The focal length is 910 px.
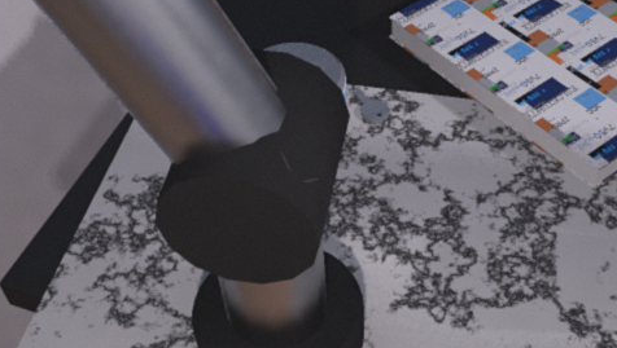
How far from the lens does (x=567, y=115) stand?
0.689 m

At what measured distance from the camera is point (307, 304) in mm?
529

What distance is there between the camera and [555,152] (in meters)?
0.685

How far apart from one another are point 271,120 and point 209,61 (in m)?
0.047

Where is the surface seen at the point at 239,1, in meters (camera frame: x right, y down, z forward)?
(-0.064, -0.158, 0.844)

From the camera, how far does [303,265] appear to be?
17.93 inches

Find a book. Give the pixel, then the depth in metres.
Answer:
(561,64), 0.729 metres

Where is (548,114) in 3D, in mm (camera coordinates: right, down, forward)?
(183, -45, 691)

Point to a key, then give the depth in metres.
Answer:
(371, 108), 0.734 metres

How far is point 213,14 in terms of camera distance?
1.342ft

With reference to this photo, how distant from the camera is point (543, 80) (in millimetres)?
717

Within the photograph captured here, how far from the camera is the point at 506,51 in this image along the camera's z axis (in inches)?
29.26

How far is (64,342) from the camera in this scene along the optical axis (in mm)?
602
